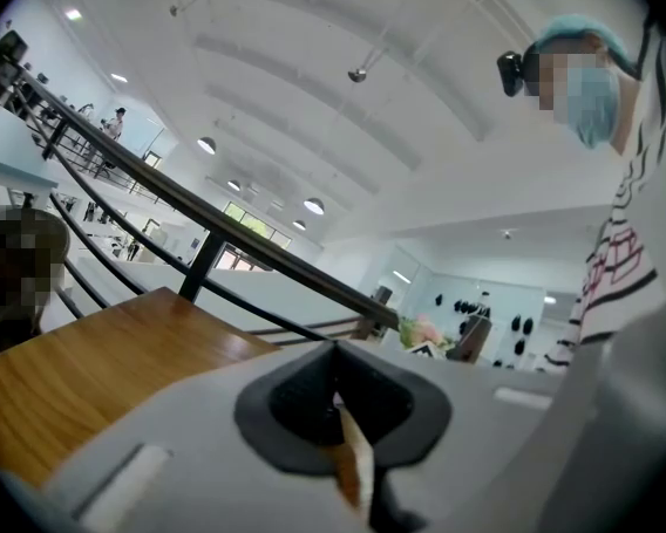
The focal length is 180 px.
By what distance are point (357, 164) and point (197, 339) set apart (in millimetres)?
4842

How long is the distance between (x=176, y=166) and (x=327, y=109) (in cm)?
480.9

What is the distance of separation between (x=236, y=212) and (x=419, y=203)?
235.00 inches

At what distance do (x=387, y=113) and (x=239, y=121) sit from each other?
4199mm

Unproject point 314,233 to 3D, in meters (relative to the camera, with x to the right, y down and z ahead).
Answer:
(-0.663, -1.204, 6.374)

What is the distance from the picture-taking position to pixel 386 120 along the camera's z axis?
8.997ft

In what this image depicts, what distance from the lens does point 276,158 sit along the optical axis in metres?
4.958

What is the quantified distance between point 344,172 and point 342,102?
188.7 cm

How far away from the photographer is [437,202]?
2471 millimetres

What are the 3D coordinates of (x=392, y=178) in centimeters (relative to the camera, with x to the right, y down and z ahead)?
(151.6, -222.4, 408.0)

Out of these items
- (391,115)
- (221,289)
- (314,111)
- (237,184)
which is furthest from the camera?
(237,184)

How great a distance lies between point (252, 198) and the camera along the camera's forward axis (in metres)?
5.956

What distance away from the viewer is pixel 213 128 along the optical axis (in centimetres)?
396.2

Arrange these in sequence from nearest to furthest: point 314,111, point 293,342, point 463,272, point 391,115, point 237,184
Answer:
point 293,342 < point 391,115 < point 314,111 < point 463,272 < point 237,184

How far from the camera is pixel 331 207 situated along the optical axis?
5.920 metres

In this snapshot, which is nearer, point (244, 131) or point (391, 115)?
point (391, 115)

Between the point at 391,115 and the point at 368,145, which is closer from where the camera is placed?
the point at 391,115

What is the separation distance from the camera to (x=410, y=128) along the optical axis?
104.48 inches

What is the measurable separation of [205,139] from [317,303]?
493.0 cm

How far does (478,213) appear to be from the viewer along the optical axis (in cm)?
173.3

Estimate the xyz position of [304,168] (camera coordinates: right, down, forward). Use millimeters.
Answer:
(-880, -3036, 4949)

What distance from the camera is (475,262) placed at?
374.2cm

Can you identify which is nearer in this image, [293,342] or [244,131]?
[293,342]
